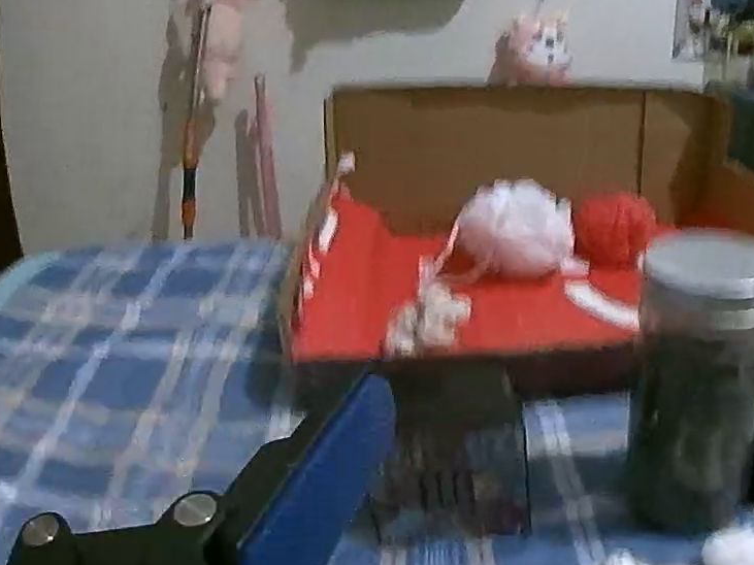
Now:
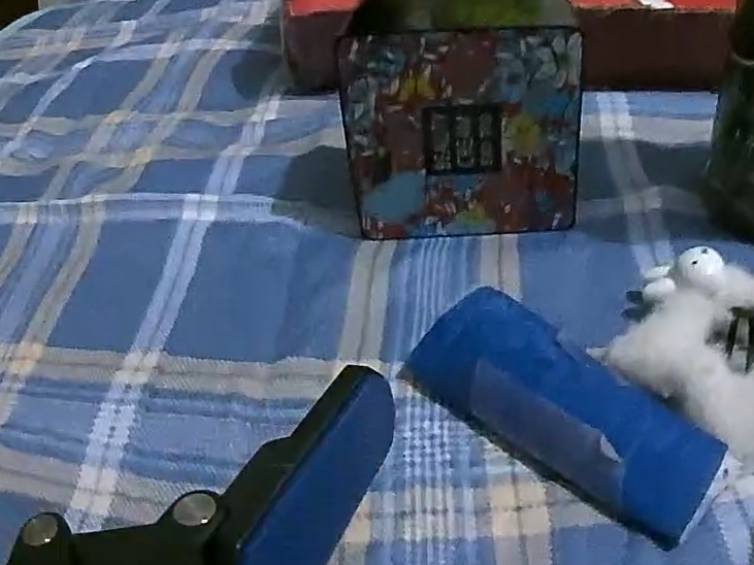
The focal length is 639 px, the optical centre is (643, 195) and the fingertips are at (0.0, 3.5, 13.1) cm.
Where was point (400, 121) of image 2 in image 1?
[403, 481]
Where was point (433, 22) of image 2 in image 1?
[418, 419]
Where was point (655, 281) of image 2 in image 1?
out of view
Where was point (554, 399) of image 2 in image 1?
out of view
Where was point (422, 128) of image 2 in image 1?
[418, 485]
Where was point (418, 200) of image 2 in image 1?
[420, 525]
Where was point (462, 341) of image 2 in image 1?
out of view
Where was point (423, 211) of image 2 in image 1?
[424, 532]
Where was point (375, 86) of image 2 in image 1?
[384, 459]
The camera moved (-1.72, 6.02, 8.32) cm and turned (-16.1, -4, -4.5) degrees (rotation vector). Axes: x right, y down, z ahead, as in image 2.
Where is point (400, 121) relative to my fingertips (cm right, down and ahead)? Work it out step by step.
In image 1: (403, 481)
Lens distortion: too large to triangulate
Depth by eye ~ 16.8 cm
Right of the camera ~ -6.8 cm
Down from the camera ~ -2.1 cm
From the fingertips = (right, down, depth) - fingertips = (-6.8, -2.1, 16.8) - (0.0, 3.5, 13.1) = (-6.8, -5.6, 3.7) cm
Between the fingers? no
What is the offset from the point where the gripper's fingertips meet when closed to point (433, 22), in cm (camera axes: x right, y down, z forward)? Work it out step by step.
In image 1: (418, 419)
Lens distortion: too large to triangulate
Depth by eye ~ 16.2 cm
Right of the camera ~ -5.7 cm
Down from the camera ~ -4.7 cm
From the fingertips = (right, down, depth) - fingertips = (-5.7, -4.7, 16.2) - (0.0, 3.5, 13.1) = (-5.7, -8.2, 3.1) cm
Between the fingers? no
